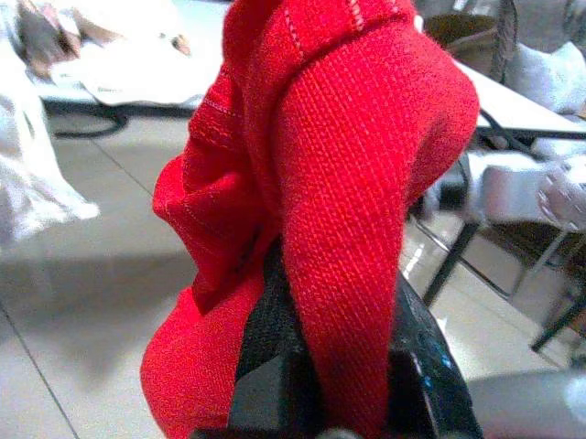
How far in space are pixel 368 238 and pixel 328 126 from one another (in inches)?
0.68

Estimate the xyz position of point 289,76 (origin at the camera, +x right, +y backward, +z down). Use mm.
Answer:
(-1, -56, -23)

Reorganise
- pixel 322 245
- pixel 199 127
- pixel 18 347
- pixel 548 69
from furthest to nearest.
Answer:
1. pixel 548 69
2. pixel 18 347
3. pixel 199 127
4. pixel 322 245

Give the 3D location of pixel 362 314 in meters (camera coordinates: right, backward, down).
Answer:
(0.010, -0.054, 0.013)

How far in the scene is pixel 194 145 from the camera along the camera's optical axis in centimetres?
8.9

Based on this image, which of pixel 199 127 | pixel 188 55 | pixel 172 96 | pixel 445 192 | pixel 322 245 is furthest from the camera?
pixel 188 55

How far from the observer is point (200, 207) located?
95mm

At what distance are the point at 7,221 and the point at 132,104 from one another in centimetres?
17.8

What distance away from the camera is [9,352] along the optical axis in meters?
0.81

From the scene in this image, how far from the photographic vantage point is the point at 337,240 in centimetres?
5.3

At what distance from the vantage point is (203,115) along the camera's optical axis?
0.09 m

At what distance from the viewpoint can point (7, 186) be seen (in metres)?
0.37

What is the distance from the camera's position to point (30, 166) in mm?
345

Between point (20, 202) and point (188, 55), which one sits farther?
point (188, 55)

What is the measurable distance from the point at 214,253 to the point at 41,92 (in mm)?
371

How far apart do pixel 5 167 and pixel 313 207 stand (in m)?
0.43

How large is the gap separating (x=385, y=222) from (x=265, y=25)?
0.04 metres

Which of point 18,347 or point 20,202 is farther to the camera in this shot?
point 18,347

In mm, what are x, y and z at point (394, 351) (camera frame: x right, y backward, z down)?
(16, -59, 21)

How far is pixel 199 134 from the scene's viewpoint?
0.09 metres

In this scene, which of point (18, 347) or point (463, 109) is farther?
point (18, 347)

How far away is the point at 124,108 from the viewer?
40.1cm

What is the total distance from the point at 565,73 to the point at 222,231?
1407 mm
